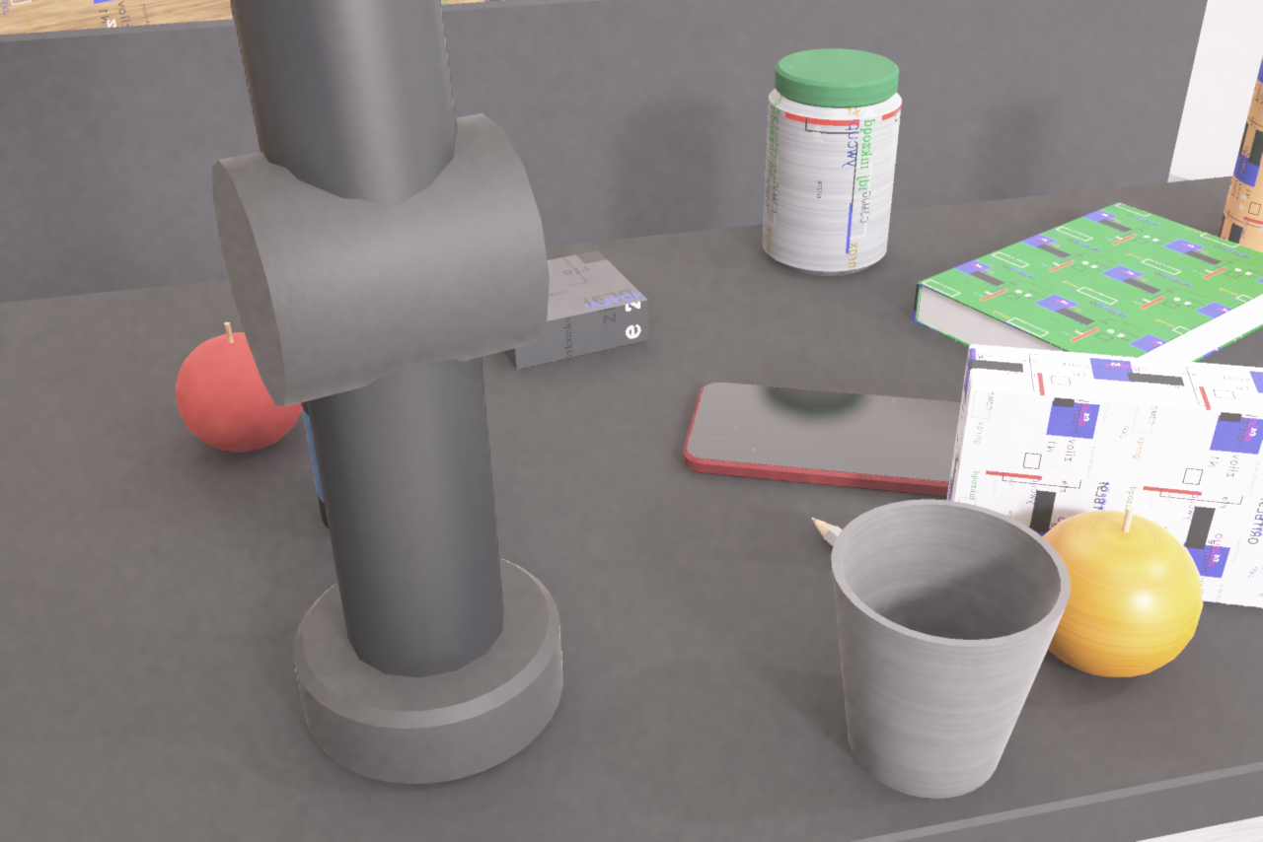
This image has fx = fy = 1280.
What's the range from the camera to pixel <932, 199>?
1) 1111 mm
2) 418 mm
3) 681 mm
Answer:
1
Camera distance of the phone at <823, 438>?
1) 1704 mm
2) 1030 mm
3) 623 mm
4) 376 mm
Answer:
3
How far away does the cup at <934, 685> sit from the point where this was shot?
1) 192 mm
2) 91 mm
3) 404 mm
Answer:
3
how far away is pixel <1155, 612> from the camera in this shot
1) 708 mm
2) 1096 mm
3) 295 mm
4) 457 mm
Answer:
4
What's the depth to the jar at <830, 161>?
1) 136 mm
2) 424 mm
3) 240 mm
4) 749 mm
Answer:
4
